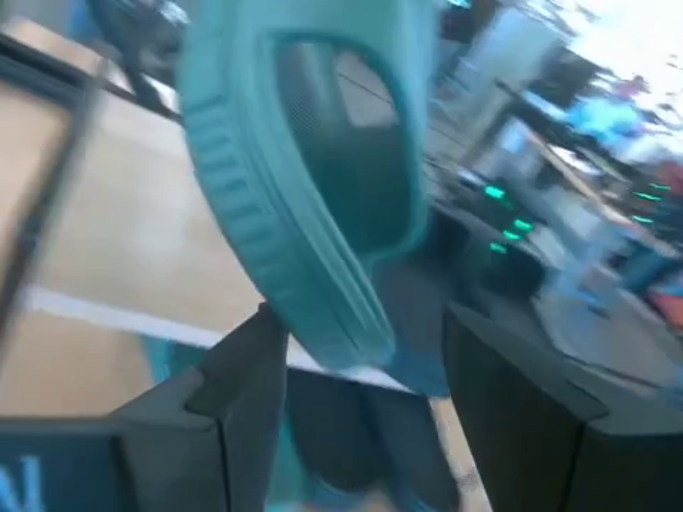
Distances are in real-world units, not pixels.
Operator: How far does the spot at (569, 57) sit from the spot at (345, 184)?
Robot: 3.670 meters
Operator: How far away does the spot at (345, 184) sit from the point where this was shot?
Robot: 0.114 meters
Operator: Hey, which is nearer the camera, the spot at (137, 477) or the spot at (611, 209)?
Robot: the spot at (137, 477)
